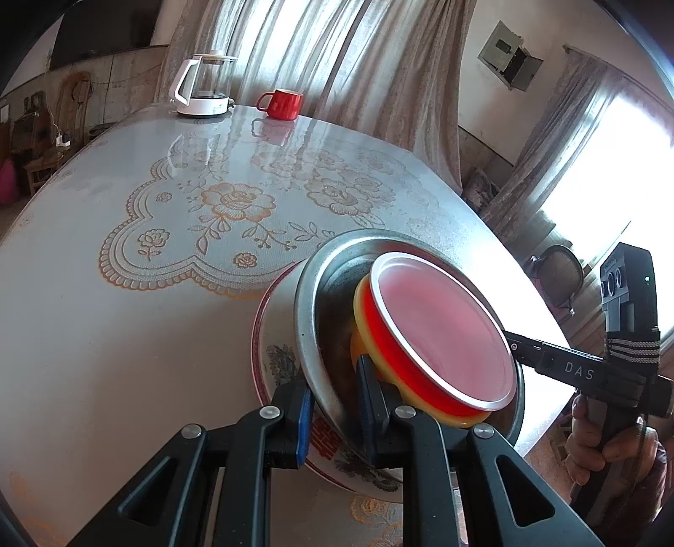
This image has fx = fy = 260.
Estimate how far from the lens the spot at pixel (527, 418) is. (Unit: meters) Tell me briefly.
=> It's 0.2 m away.
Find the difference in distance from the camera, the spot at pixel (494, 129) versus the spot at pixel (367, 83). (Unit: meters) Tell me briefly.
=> Approximately 0.6 m.
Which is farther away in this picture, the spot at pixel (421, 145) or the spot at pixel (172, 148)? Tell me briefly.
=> The spot at pixel (421, 145) is further.
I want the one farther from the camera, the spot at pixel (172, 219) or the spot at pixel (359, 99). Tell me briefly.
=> Farther: the spot at pixel (359, 99)
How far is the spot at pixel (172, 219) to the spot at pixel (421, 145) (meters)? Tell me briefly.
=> Around 1.9 m.
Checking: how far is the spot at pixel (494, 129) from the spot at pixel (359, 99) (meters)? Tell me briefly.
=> Around 1.6 m.
